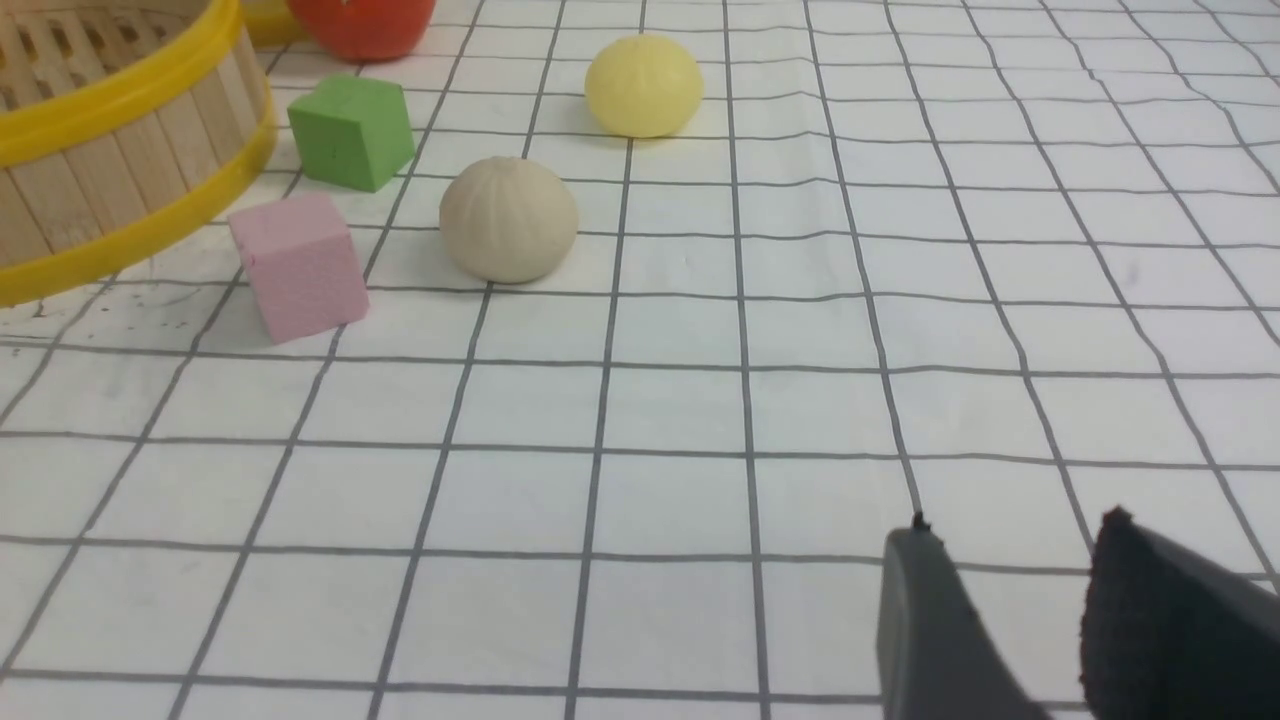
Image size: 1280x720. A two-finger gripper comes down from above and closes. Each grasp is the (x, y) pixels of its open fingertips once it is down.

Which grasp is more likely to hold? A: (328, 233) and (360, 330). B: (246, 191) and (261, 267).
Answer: A

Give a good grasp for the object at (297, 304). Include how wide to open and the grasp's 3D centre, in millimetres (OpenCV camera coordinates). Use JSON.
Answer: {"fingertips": [[225, 311], [387, 266]], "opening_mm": 58, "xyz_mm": [-128, -32, 332]}

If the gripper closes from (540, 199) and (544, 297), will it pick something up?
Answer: Yes

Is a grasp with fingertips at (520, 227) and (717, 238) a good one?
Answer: No

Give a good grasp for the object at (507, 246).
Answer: [[420, 222], [615, 233]]

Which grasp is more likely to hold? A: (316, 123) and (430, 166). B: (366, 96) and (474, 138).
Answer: A

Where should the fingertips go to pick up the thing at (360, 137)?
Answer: [[286, 195], [420, 112]]

